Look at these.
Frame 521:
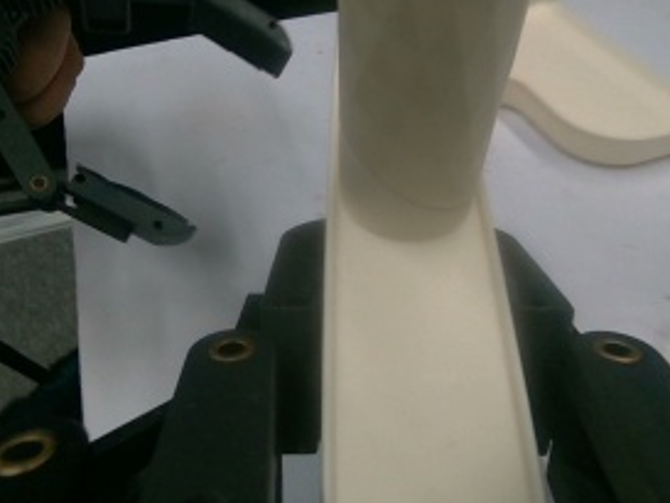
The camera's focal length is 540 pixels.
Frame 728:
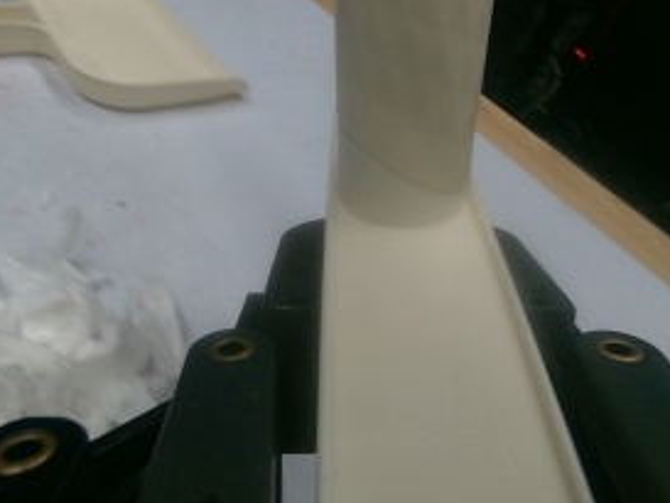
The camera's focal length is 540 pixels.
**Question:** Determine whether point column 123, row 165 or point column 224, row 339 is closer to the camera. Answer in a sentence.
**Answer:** Point column 224, row 339 is closer to the camera.

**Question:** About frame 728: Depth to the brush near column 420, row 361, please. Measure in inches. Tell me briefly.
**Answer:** Maybe 2.9 inches.

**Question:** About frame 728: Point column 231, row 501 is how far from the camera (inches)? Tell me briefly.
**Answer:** 2.0 inches from the camera.

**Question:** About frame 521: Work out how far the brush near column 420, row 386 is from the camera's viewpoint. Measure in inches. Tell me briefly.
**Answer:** Around 2.9 inches.

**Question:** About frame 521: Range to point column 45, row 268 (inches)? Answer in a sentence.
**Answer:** I'd estimate 44.2 inches.

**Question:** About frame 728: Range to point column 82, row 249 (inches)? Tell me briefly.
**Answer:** Approximately 9.4 inches.

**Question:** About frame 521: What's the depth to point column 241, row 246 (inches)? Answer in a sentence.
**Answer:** Its depth is about 9.1 inches.

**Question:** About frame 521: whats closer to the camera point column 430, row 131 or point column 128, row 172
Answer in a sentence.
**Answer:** That's point column 430, row 131.

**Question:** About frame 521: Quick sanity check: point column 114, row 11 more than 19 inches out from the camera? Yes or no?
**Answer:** no

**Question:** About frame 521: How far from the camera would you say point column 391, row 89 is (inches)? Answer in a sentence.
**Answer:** Its depth is about 2.9 inches.

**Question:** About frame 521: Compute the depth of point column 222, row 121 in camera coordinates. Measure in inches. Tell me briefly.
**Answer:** Depth: 11.6 inches.

